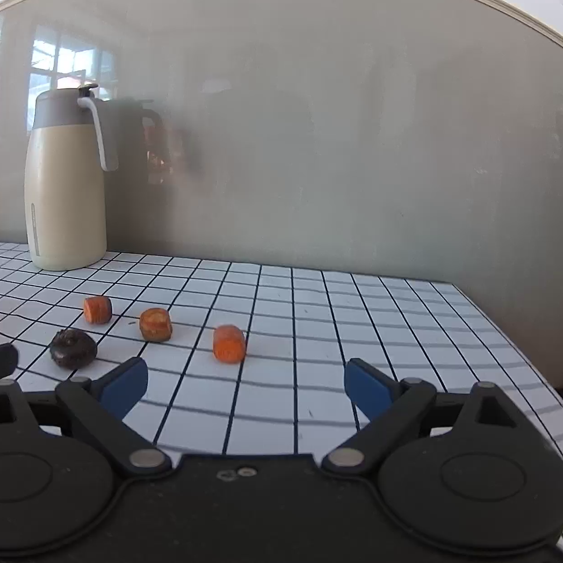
Input: Which of the orange carrot chunk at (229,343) or the cream thermos jug does not have the other one to its right, from the camera's view?
Output: The orange carrot chunk.
Input: Would pushing the orange carrot chunk toward the cream thermos jug send it rightward in this image?
Output: No.
Input: Is it a mistake to try to cover the orange carrot chunk with a cloth cut exactly to the outline of the cream thermos jug?
Output: No.
Input: If I'm setting the orange carrot chunk down, will it need more room than the cream thermos jug?
Output: No.
